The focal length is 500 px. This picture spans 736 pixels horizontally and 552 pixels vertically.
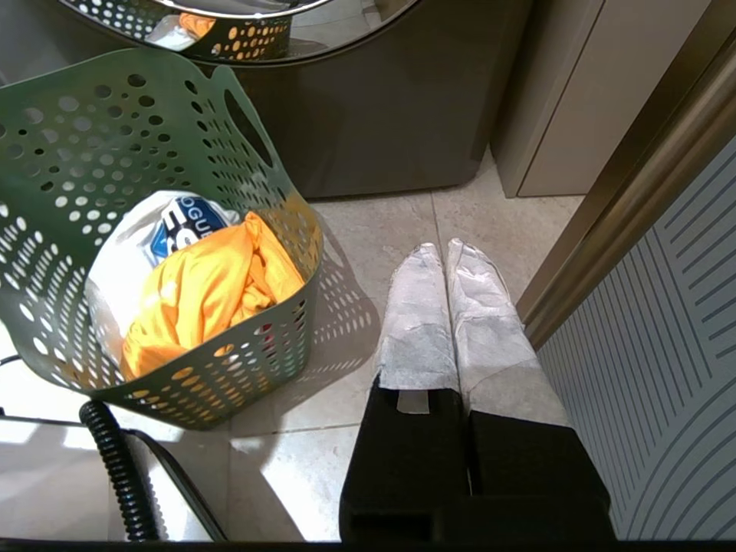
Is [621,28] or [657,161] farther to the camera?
[621,28]

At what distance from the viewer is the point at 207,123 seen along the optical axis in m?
0.658

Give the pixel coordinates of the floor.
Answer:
(385, 222)

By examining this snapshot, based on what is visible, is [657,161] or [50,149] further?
[50,149]

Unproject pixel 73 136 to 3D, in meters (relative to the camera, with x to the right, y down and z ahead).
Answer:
(-0.359, -0.171, 0.635)

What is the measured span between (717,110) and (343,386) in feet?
1.901

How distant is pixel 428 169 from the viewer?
2.742 ft

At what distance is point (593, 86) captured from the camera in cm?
66.9

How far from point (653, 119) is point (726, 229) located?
8.4 centimetres

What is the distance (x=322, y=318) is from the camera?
2.559 ft

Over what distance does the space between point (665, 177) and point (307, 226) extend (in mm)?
337

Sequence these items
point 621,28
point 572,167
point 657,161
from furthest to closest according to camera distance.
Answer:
point 572,167 → point 621,28 → point 657,161

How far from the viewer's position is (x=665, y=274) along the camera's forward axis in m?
0.362

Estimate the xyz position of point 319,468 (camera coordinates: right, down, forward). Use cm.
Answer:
(-6.4, 26.1, 68.0)

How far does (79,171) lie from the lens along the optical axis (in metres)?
0.672

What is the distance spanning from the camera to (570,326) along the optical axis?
537 millimetres

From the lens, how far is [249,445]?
685mm

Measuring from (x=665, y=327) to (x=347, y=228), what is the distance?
0.569m
